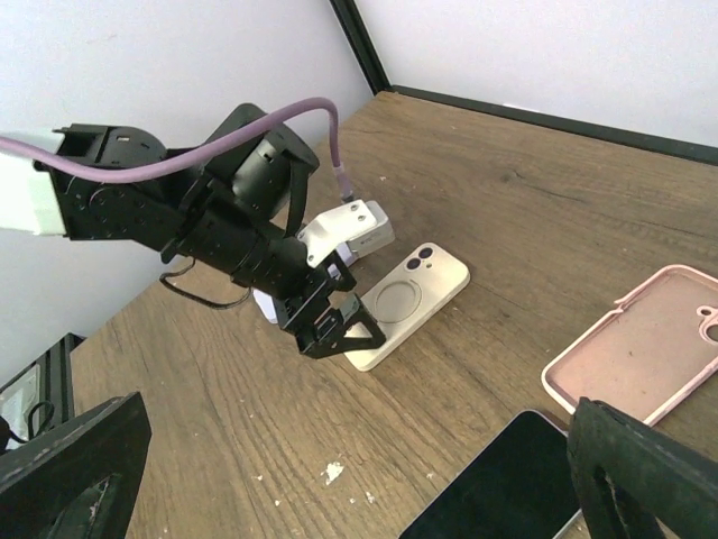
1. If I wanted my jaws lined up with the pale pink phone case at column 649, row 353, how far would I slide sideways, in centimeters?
21.4 centimeters right
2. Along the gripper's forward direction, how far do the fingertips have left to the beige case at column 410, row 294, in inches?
13.2 inches
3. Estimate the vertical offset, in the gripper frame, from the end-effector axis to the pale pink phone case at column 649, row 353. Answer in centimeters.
12.3 centimeters down
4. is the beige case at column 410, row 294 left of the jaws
no
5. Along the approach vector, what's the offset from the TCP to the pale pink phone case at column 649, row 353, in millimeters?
199 millimeters
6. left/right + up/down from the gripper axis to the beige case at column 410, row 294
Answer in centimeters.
5.0 centimeters right and 14.7 centimeters down
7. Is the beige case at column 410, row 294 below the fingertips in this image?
no
